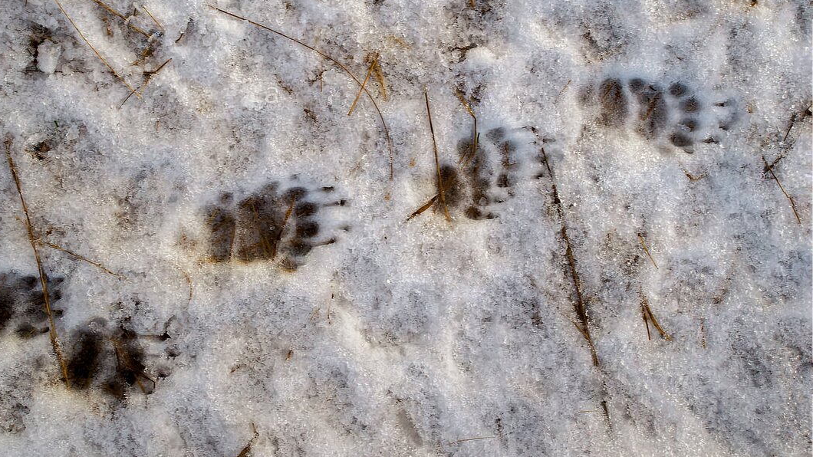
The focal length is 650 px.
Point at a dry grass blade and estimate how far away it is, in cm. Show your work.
Location: (574, 277)
Edges: (533, 130), (610, 425)
Size in the image = sqrt((610 - 533)**2 + (425 - 130)**2) = 305 px
Physical size ~ 14.0 cm
Distance from the camera = focal length * physical size / size in the image = 650 * 14.0 / 305 = 29.8 cm
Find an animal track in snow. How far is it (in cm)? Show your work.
Location: (661, 112)
Edges: (582, 96), (735, 125)
Size in the image = sqrt((735 - 582)**2 + (125 - 96)**2) = 156 px
Physical size ~ 7.1 cm
Distance from the camera = focal length * physical size / size in the image = 650 * 7.1 / 156 = 29.6 cm
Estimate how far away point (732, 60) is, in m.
0.294
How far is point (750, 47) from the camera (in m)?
0.294
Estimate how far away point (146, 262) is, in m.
0.290
